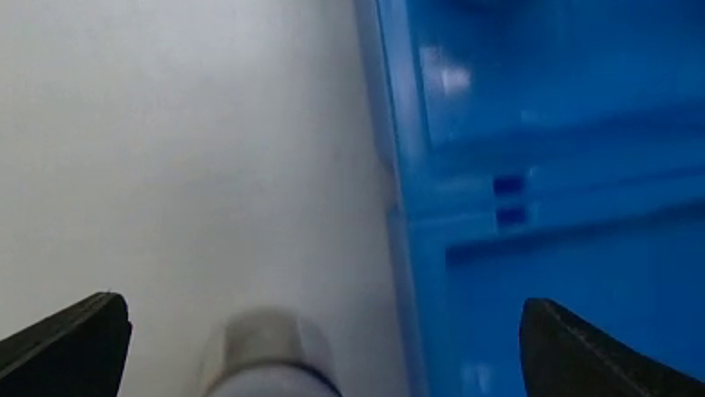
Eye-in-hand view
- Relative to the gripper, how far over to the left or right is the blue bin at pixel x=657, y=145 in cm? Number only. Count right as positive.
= 11.1
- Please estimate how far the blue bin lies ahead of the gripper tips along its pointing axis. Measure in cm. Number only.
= 9.4
